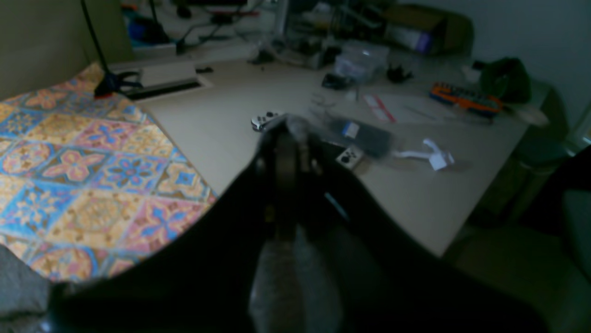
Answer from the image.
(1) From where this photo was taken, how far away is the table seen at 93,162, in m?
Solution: 0.418 m.
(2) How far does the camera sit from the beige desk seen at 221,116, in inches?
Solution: 22.9 in.
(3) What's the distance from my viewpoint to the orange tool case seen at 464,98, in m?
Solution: 0.750 m.
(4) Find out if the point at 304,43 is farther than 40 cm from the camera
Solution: Yes.
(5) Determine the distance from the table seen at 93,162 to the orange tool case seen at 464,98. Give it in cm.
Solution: 92.3 cm.
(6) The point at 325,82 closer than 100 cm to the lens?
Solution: Yes.
